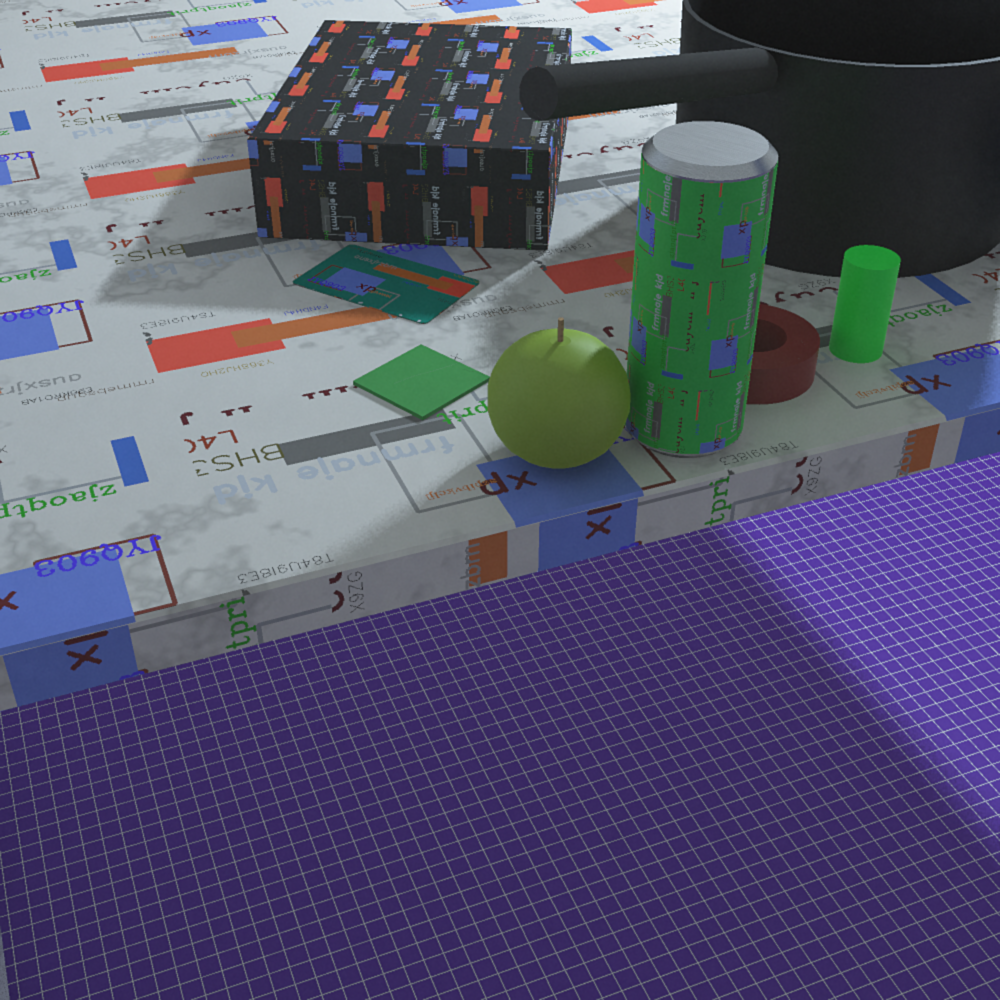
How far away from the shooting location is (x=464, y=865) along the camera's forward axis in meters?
1.360

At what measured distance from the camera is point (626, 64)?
1.955ft

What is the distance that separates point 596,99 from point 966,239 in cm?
25.7

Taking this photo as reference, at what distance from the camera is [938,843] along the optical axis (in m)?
1.384

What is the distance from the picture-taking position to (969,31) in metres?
0.798

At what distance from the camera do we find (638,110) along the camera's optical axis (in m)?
0.920

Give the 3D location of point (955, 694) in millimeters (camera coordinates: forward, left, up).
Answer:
(1555, -522, -223)

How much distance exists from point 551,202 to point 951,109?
0.215m

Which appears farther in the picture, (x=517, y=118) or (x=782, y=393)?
(x=517, y=118)

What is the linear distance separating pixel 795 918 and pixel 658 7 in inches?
33.32

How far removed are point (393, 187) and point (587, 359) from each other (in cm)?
23.4

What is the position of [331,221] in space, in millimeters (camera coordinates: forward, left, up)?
(752, 93, 154)

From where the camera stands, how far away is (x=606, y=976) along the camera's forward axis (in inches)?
49.57

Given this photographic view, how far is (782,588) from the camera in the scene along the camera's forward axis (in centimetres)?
170.4

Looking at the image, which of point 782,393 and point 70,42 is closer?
point 782,393

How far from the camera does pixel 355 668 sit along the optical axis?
1.587 metres

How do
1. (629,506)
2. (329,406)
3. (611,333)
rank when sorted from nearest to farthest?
1. (629,506)
2. (329,406)
3. (611,333)
